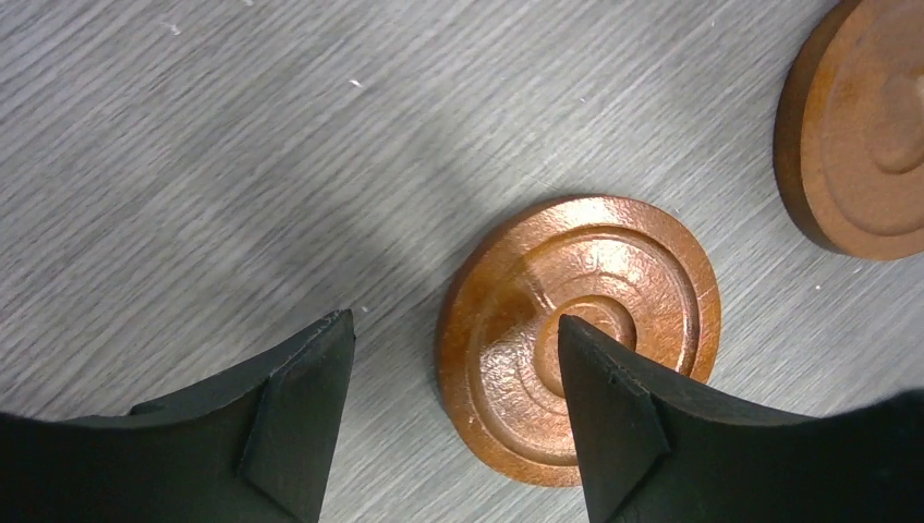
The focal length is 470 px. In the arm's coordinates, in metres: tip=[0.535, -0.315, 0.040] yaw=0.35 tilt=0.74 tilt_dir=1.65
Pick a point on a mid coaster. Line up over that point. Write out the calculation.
Mid coaster: pixel (595, 258)
Spot straight below the gripper: (452, 318)
Offset right in the image ≈ 0.050 m
Offset up in the image ≈ 0.018 m
Image right, in the arm's axes = (cos(yaw), sin(yaw)) = (cos(0.35), sin(0.35)) = (0.939, 0.343)
Image up, in the arm's axes = (-sin(yaw), cos(yaw)) = (-0.343, 0.939)
Move = offset right · image right + offset up · image up = 0.050 · (0.939, 0.343) + 0.018 · (-0.343, 0.939) = (0.041, 0.034) m
Target = tip + move = (0.535, -0.315) + (0.041, 0.034) = (0.576, -0.281) m
Distance to move = √(0.041² + 0.034²) = 0.053 m
Already lined up (within 0.02 m)? 0.053 ≥ 0.02, so no
